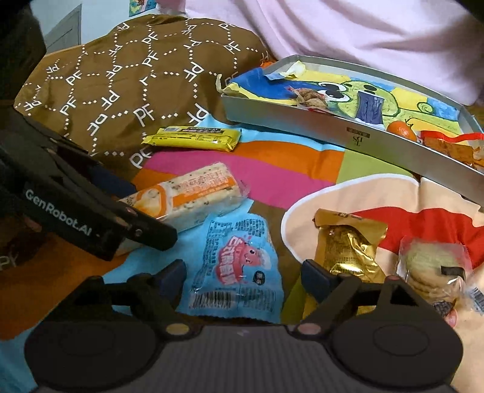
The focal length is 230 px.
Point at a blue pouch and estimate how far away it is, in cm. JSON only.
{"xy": [236, 280], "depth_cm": 13.5}
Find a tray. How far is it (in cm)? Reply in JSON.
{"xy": [351, 134], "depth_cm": 18.6}
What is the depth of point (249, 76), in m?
0.28
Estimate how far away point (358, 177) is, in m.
0.19
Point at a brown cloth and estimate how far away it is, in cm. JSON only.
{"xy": [106, 93], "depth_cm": 26.7}
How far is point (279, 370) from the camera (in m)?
0.04
